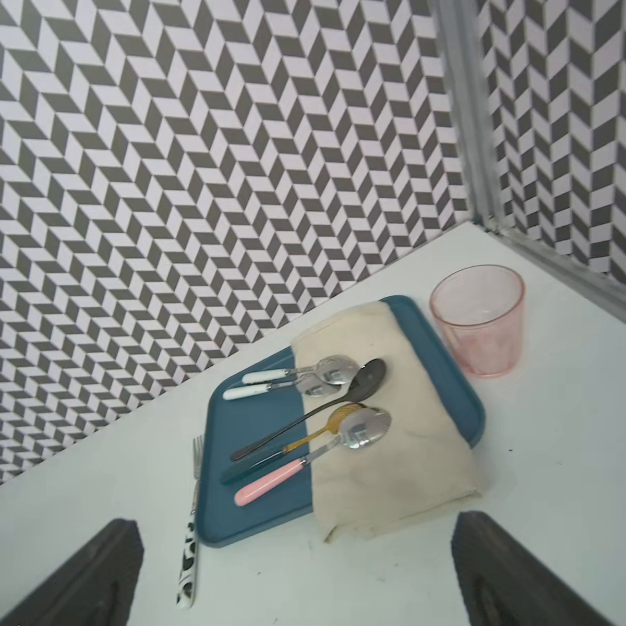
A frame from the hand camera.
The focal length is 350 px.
In the left-right direction, how far is the beige cloth at [375, 488] from the fingers?
Options: left: 8.6cm | right: 8.6cm
right: 8.6cm
Fingertips to the flatter blue tray at [243, 420]: how far?
Options: 37.4cm | 3.9cm | 17.7cm | 8.3cm
37.4cm
Along the approach vector, what's the offset from the TCP to the beige cloth at [375, 488]?
Options: 14.6cm | 8.6cm
14.6cm
